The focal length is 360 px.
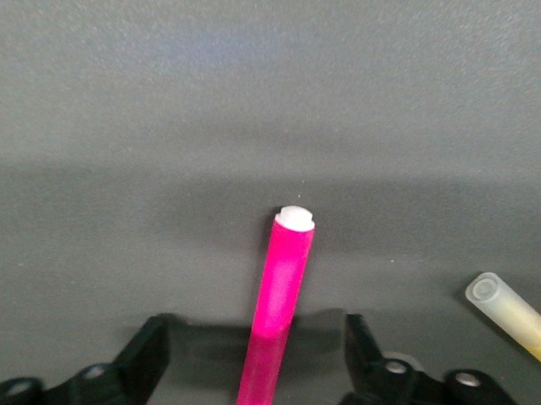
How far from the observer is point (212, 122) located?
0.129m

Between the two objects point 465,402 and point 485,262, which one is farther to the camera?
point 485,262

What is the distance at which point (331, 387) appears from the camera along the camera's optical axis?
15.7 cm

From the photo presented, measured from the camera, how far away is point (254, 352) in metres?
0.145

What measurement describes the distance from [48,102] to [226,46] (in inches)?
2.59

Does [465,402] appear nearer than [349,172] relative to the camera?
Yes

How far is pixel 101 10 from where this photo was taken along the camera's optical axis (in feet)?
0.392

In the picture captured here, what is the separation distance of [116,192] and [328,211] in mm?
81

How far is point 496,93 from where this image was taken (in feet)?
0.412

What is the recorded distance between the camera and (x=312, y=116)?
0.128 m

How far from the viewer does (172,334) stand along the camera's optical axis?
151 millimetres

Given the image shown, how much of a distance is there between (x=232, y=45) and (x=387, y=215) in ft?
0.278

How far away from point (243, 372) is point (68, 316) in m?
0.078

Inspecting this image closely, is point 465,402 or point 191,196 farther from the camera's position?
point 191,196

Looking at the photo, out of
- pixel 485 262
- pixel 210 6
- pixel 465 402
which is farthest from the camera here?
pixel 485 262

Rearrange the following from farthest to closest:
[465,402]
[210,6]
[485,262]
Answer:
[485,262], [210,6], [465,402]

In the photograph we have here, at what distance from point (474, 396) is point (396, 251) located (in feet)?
0.195

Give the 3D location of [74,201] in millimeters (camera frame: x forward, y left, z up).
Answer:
(136, 75, 0)

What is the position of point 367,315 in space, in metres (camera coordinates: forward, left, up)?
(0.148, -0.041, -0.048)

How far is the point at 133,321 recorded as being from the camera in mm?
149

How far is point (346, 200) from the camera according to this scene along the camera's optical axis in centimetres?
13.6

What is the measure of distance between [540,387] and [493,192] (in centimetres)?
10.0

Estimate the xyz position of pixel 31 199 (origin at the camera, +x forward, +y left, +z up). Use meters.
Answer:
(0.136, 0.091, 0.001)
